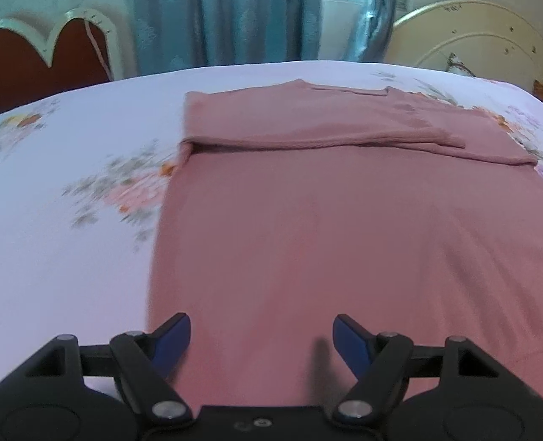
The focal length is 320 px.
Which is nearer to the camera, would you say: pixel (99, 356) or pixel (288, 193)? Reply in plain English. The closer one is pixel (99, 356).
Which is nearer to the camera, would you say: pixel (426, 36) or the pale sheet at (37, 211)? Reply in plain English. The closer one is the pale sheet at (37, 211).
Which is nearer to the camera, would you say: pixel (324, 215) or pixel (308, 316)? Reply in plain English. The closer one is pixel (308, 316).
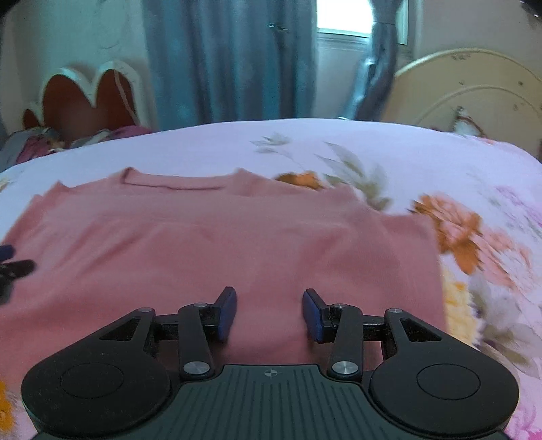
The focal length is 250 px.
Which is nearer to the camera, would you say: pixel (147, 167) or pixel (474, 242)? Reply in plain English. The closer one is pixel (474, 242).
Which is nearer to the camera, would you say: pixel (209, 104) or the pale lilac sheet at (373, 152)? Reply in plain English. The closer one is the pale lilac sheet at (373, 152).
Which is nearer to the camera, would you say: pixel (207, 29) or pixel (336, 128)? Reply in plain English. The closer one is pixel (336, 128).
